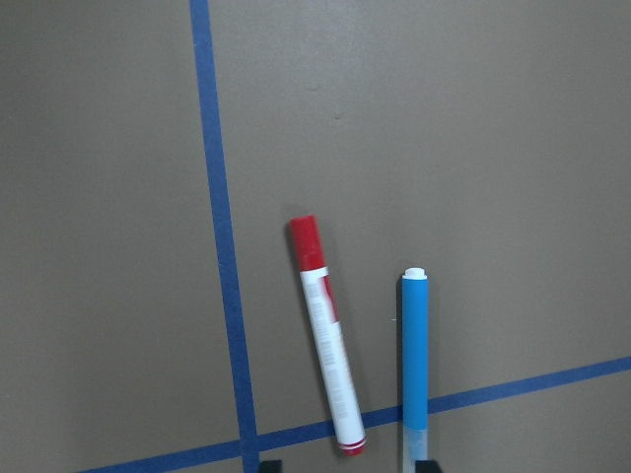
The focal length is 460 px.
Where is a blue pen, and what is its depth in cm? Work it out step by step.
Position in the image: (415, 280)
Edge pixels: (403, 370), (428, 370)
Size in the image = 428 - 403 = 25 px
True size ≈ 1.6 cm
Distance from the camera = focal length * true size / size in the image = 460 * 1.6 / 25 = 29.4 cm
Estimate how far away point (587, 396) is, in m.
0.33
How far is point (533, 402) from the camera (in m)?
0.32
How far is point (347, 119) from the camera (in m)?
0.28
